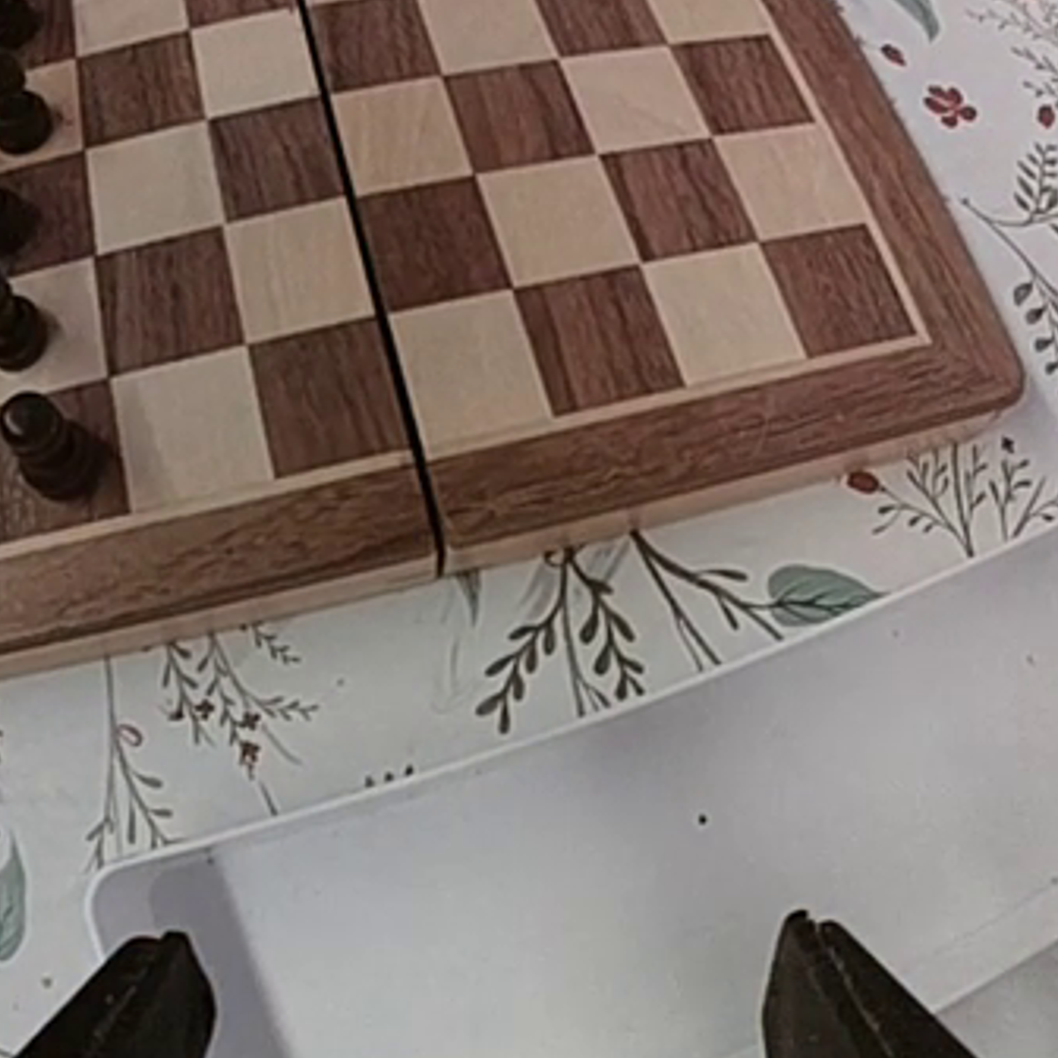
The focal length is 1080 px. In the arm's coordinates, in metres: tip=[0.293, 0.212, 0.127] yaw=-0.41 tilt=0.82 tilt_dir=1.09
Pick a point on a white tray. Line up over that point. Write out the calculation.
White tray: pixel (1046, 773)
Spot straight below the gripper: (438, 914)
Error right in the picture: about 0.142 m
Error up in the picture: about 0.019 m
Picture right, in the arm's axes = (cos(yaw), sin(yaw)) = (cos(-0.41), sin(-0.41)) = (0.917, -0.399)
Picture up, in the arm's axes = (-sin(yaw), cos(yaw)) = (0.399, 0.917)
Move = error right * picture right + error up * picture up = 0.142 * (0.917, -0.399) + 0.019 * (0.399, 0.917) = (0.138, -0.039) m
Goal = tip + move = (0.293, 0.212) + (0.138, -0.039) = (0.431, 0.173) m
Length of the move = sqrt(0.138^2 + (-0.039)^2) = 0.143 m
Lined up before moving (within 0.02 m)? 0.143 >= 0.02, so no
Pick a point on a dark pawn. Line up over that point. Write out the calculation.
Dark pawn: pixel (61, 458)
Spot straight below the gripper: (438, 914)
Error right in the picture: about -0.072 m
Error up in the picture: about 0.083 m
Picture right, in the arm's axes = (cos(yaw), sin(yaw)) = (cos(-0.41), sin(-0.41)) = (0.917, -0.399)
Picture up, in the arm's axes = (-sin(yaw), cos(yaw)) = (0.399, 0.917)
Move = error right * picture right + error up * picture up = -0.072 * (0.917, -0.399) + 0.083 * (0.399, 0.917) = (-0.033, 0.105) m
Goal = tip + move = (0.293, 0.212) + (-0.033, 0.105) = (0.260, 0.317) m
Length of the move = sqrt((-0.033)^2 + 0.105^2) = 0.110 m
Lined up before moving (within 0.02 m)? 0.110 >= 0.02, so no
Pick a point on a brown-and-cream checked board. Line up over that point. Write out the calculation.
Brown-and-cream checked board: pixel (549, 99)
Spot straight below the gripper: (438, 914)
Error right in the picture: about 0.027 m
Error up in the picture: about 0.181 m
Picture right, in the arm's axes = (cos(yaw), sin(yaw)) = (cos(-0.41), sin(-0.41)) = (0.917, -0.399)
Picture up, in the arm's axes = (-sin(yaw), cos(yaw)) = (0.399, 0.917)
Move = error right * picture right + error up * picture up = 0.027 * (0.917, -0.399) + 0.181 * (0.399, 0.917) = (0.097, 0.155) m
Goal = tip + move = (0.293, 0.212) + (0.097, 0.155) = (0.390, 0.367) m
Length of the move = sqrt(0.097^2 + 0.155^2) = 0.183 m
Lined up before moving (within 0.02 m)? 0.183 >= 0.02, so no
